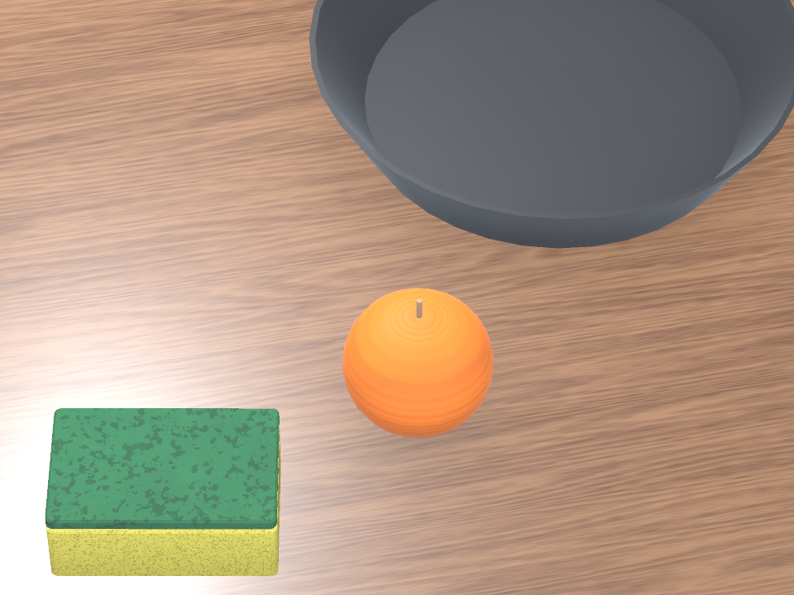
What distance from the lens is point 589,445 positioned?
4.561ft

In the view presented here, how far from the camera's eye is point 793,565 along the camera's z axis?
134.6 centimetres

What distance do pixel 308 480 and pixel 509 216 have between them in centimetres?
15.9

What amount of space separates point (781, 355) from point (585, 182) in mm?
137

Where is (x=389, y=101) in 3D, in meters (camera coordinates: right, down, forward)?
(-0.003, -0.097, 1.533)

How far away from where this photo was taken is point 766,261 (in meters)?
1.468

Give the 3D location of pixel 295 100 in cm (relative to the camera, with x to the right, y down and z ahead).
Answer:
(-5.0, -9.8, 153.8)

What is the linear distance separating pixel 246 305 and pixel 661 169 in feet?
0.709

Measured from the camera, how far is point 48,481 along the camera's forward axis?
1324mm

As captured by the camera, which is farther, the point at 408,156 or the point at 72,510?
the point at 408,156

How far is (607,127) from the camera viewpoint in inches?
59.91

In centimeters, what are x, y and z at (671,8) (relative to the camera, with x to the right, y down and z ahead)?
(14.0, -14.7, 158.0)

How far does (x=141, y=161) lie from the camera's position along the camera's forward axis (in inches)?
59.40

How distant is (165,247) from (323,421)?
131 millimetres

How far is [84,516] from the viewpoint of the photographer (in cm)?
131.0

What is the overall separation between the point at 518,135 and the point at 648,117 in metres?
0.066

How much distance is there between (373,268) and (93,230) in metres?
0.135

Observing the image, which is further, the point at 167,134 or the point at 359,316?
the point at 167,134

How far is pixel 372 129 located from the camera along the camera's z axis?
1519mm

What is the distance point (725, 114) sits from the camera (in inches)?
60.19
